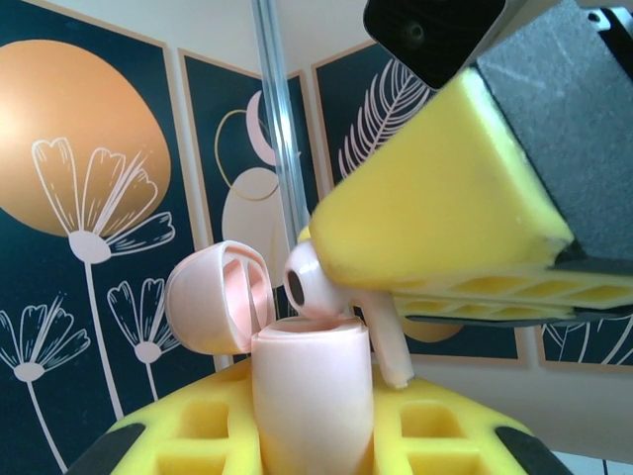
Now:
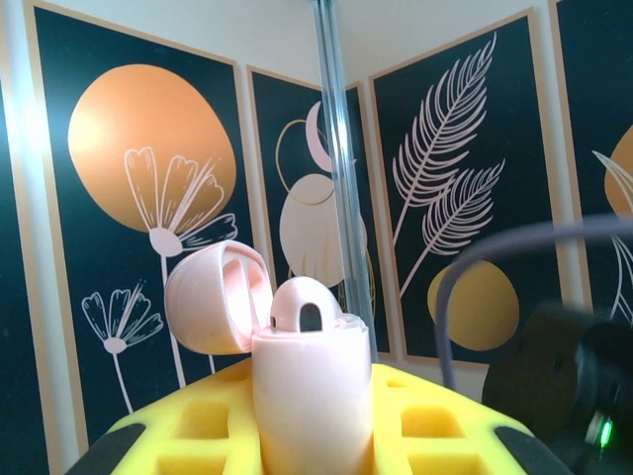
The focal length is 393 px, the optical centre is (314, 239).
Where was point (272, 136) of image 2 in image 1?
[210, 127]
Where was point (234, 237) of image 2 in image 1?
[172, 237]
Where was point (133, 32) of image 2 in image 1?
[35, 0]
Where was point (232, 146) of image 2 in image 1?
[166, 138]
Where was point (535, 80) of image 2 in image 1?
hidden
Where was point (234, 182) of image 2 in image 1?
[169, 178]
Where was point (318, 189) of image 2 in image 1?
[262, 184]
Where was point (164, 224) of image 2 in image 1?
[87, 226]
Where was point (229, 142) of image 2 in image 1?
[162, 133]
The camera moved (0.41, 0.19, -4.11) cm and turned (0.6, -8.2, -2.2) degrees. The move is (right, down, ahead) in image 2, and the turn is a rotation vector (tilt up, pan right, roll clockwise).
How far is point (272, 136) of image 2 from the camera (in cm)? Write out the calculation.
Same point in image 1: (210, 127)
Lens distortion: small
Corrected for the turn = (210, 127) rotated by (-0.6, 8.2, 2.2) degrees = (273, 132)
Shift in y = 132 - 136 = -4 px, too small to triangulate
Depth ≈ 77.9 cm
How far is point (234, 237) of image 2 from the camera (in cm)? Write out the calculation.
Same point in image 1: (172, 237)
Lens distortion: small
Corrected for the turn = (172, 237) rotated by (-0.6, 8.2, 2.2) degrees = (233, 237)
Shift in x = 233 - 234 = -1 px, too small to triangulate
Depth ≈ 69.0 cm
